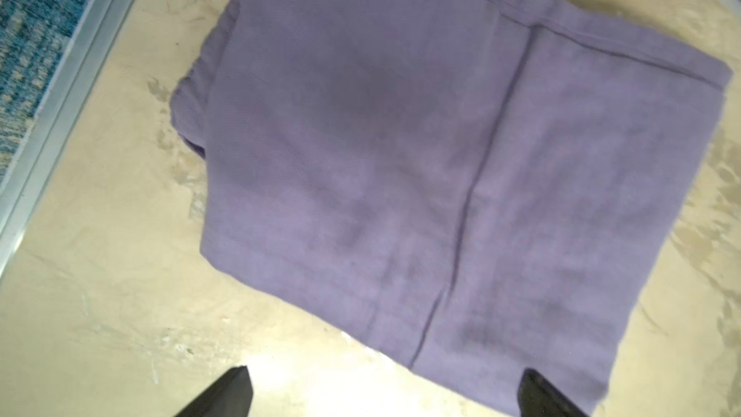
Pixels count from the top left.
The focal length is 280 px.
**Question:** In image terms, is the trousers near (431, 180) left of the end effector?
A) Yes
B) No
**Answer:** B

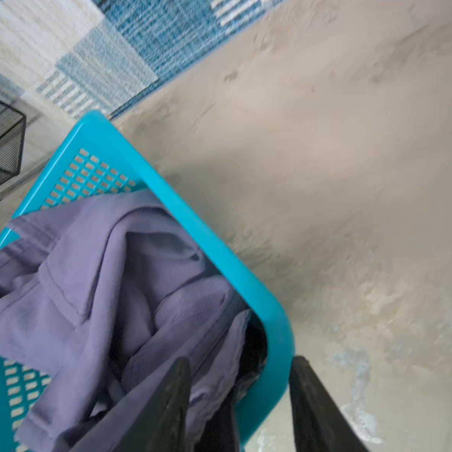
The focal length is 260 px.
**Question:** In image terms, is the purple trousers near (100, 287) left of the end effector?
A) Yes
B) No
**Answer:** A

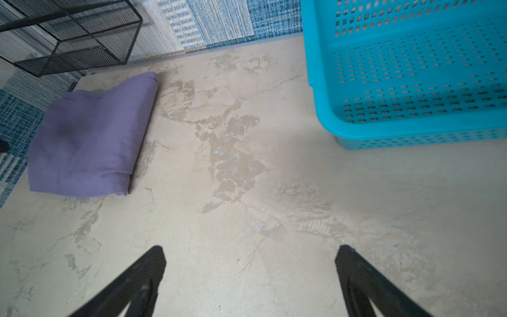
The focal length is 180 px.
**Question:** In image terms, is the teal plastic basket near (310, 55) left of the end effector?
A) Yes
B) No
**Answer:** B

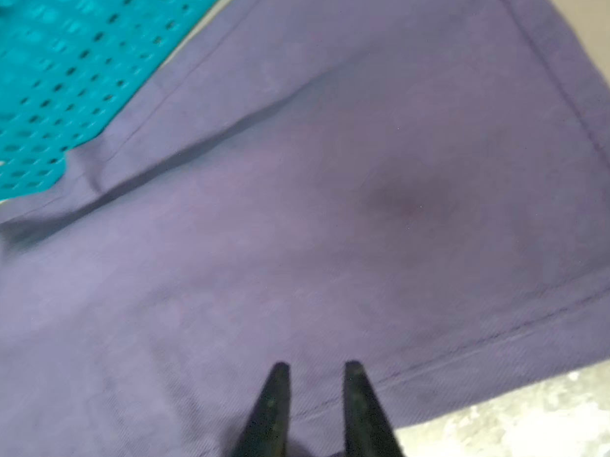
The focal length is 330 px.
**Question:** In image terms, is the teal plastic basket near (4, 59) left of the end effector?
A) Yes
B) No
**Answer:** A

